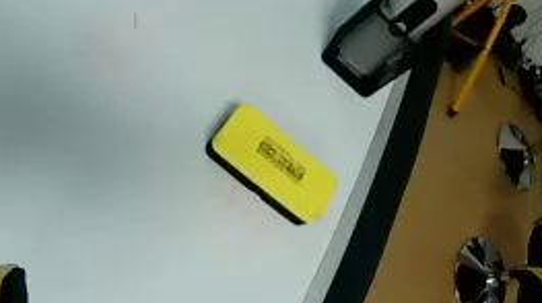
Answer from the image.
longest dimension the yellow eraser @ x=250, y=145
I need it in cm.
Around 11.2 cm long.

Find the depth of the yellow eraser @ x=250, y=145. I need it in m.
I'd estimate 0.346 m.

